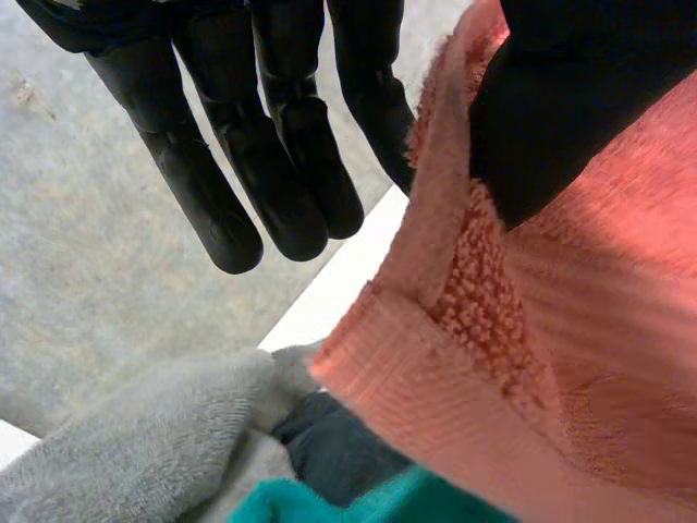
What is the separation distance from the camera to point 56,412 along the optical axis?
1.791 feet

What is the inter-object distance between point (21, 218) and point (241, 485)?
1.489ft

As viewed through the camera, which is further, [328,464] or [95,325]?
[95,325]

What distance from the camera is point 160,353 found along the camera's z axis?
578 mm

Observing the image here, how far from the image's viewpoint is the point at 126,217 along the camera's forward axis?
0.538 metres

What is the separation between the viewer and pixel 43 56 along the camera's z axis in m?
0.481

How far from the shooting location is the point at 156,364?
0.578 metres

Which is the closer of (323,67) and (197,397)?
(197,397)

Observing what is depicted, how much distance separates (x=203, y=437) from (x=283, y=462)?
5.2 centimetres

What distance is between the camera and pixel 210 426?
9.51 inches

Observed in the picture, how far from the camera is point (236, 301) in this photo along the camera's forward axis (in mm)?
602

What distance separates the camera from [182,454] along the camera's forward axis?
22.3cm

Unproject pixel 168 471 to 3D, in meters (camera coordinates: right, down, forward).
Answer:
(-0.091, 0.104, 0.214)

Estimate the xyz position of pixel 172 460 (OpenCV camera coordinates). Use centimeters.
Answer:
(-9.1, 10.1, 21.9)

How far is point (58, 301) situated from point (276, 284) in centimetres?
27.2

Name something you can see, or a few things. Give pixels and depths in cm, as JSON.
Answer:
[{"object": "dark cloth", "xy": [339, 447], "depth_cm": 26.4}]

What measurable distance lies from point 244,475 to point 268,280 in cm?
38.5
